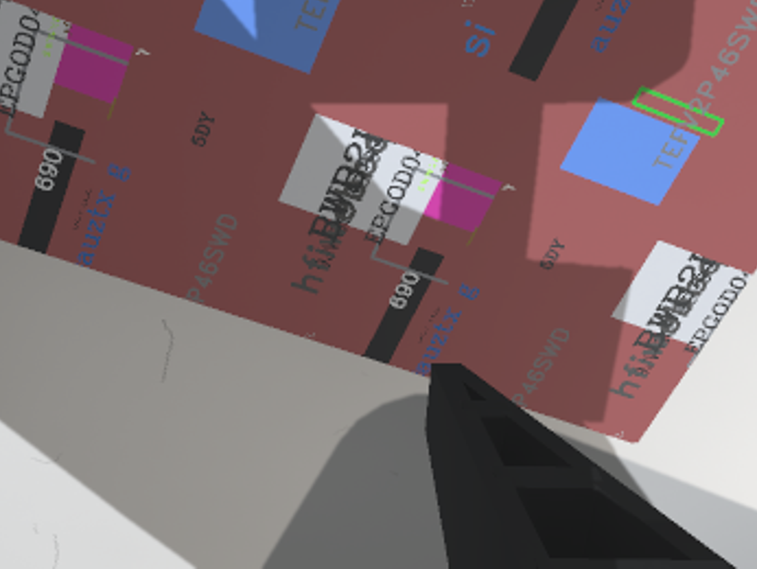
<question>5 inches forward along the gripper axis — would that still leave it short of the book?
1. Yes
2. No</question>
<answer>2.</answer>
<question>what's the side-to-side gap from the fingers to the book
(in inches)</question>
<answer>0.5 inches to the right.</answer>
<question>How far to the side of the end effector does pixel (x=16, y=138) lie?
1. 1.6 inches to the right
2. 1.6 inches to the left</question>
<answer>2.</answer>
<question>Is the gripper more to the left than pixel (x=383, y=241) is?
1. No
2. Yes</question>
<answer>2.</answer>
